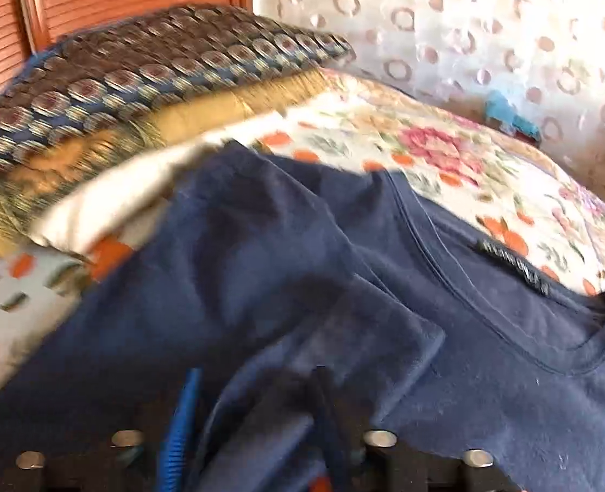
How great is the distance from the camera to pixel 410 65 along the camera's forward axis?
158.0 centimetres

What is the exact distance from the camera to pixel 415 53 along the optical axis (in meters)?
1.527

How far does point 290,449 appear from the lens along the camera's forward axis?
84 mm

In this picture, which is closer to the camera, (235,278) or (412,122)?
(235,278)

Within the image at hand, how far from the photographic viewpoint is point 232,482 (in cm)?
7.2

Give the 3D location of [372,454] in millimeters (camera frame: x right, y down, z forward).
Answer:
(17, 45, 63)

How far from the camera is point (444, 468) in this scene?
63mm

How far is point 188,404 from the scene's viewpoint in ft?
0.247

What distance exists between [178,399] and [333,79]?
3.961 feet

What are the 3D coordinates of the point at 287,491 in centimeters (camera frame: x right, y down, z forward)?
(-0.2, 6.8, 7.5)

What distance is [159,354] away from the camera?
10.4 centimetres

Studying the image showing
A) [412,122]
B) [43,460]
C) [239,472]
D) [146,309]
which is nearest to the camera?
[43,460]

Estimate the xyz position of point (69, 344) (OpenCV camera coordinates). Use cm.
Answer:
(-8.8, 3.6, 10.1)

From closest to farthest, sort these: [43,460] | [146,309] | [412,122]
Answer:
[43,460]
[146,309]
[412,122]

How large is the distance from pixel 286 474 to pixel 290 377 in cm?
3.2

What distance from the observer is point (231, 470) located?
0.246 feet

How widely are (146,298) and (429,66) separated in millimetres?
1903

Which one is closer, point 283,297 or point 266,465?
point 266,465

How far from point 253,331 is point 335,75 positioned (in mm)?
1234

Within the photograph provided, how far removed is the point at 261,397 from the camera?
0.315 ft

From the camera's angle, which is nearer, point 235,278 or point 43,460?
point 43,460

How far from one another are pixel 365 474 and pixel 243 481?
1.46 inches

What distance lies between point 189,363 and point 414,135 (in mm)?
905
